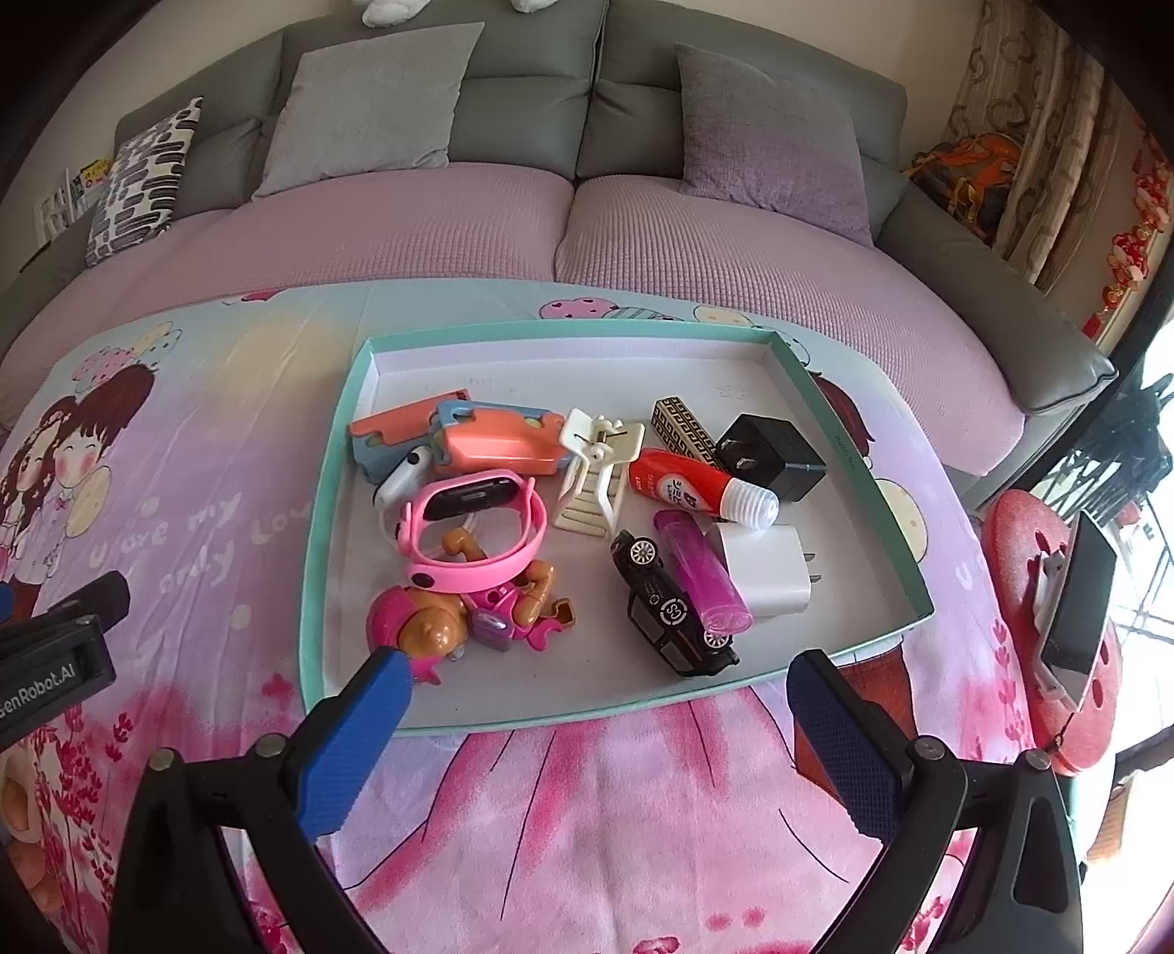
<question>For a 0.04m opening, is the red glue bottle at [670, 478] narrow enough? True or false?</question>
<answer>true</answer>
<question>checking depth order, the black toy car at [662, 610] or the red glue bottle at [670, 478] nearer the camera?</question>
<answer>It's the black toy car.</answer>
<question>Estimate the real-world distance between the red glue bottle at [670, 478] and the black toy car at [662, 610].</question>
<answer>I get 0.067m.</answer>
